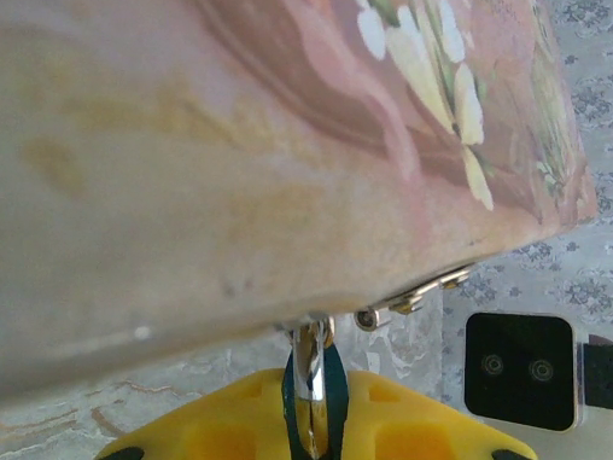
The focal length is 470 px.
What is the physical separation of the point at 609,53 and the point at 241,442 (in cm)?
63.5

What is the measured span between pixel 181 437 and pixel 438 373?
0.571m

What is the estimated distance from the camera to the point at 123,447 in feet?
0.212

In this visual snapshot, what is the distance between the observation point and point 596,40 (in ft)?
1.790

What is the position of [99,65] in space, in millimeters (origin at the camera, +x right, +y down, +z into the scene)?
(-18, -14, 41)

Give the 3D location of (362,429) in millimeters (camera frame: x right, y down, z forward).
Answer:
(8, 29, 69)

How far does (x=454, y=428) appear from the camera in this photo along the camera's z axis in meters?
0.069

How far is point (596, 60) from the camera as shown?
0.546m

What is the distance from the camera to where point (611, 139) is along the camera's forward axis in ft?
1.758

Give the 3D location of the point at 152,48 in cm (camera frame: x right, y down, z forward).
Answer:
(-1.5, -1.7, 4.4)

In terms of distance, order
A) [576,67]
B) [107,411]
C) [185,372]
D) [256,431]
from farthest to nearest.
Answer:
[576,67] → [185,372] → [107,411] → [256,431]

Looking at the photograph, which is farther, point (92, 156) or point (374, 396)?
point (374, 396)

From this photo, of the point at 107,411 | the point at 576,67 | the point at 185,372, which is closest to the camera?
the point at 107,411

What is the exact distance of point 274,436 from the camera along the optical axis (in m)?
0.067

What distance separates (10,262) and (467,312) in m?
0.627

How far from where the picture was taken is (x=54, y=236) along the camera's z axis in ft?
0.123

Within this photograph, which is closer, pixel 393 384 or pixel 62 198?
pixel 62 198

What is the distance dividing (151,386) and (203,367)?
0.101ft

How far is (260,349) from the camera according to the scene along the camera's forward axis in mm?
250

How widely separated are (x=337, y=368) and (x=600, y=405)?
0.467ft

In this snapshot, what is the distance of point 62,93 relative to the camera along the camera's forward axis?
0.039 meters

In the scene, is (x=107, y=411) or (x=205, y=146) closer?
(x=205, y=146)
